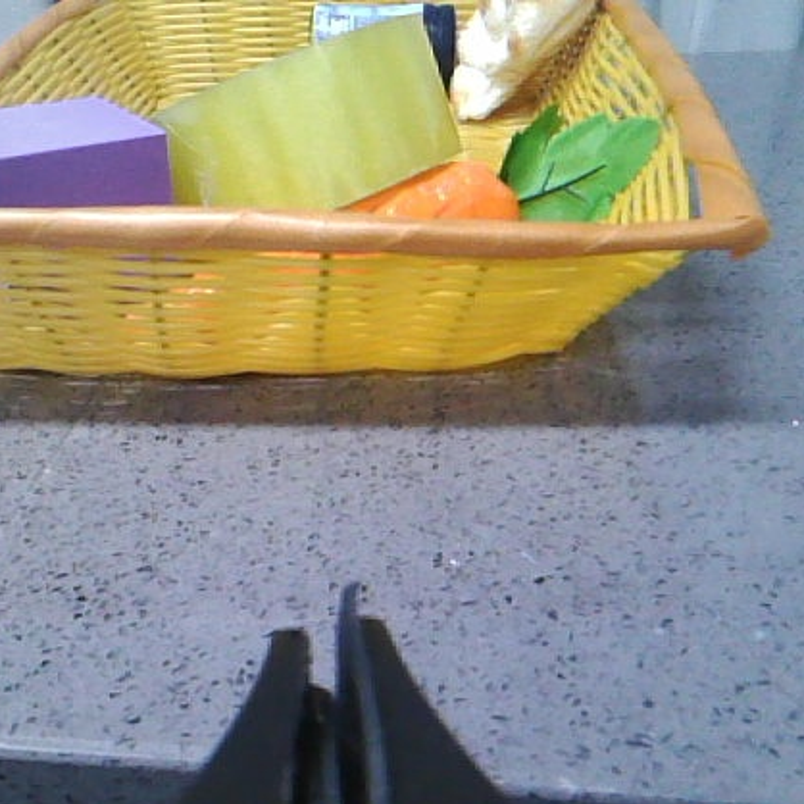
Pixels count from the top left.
Q1. If you reflected this image in a mirror held along its side edge, would the reflection show the orange carrot at x=445, y=187 to the right or left of the tape at x=310, y=118?
A1. Left.

Q2. From the camera's view, is it untrue that the orange carrot at x=445, y=187 is not to the right of the tape at x=310, y=118?
A2. Yes.

